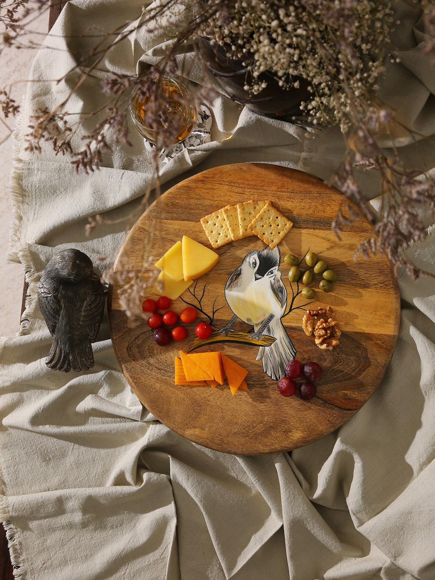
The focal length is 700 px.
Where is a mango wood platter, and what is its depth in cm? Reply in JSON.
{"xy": [262, 400], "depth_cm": 86.9}
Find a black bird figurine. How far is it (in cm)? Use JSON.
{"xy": [71, 309], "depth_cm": 87.0}
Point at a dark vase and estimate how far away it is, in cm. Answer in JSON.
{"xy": [242, 77], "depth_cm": 77.8}
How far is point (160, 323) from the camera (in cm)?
88.2
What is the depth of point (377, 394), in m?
0.893
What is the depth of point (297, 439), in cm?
86.0
